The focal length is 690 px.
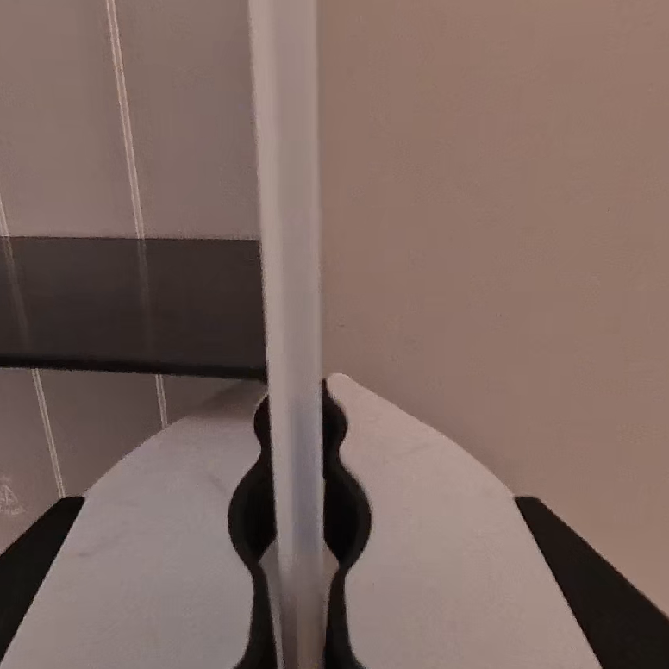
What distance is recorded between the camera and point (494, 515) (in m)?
0.091

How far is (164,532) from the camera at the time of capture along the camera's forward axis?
8.6 centimetres

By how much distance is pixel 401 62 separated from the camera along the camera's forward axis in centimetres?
15.3

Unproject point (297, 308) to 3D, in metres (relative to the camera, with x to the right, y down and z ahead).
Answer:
(-0.005, -0.003, 0.085)

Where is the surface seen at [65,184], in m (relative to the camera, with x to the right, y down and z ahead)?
(-0.064, -0.034, 0.167)

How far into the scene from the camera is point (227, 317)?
0.126 meters

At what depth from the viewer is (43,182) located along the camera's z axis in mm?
167

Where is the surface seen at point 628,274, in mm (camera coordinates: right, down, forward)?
(66, -12, 164)

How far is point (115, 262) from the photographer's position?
0.503ft

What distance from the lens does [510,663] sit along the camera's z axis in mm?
70

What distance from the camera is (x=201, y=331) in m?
0.120

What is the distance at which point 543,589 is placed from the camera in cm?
7.9
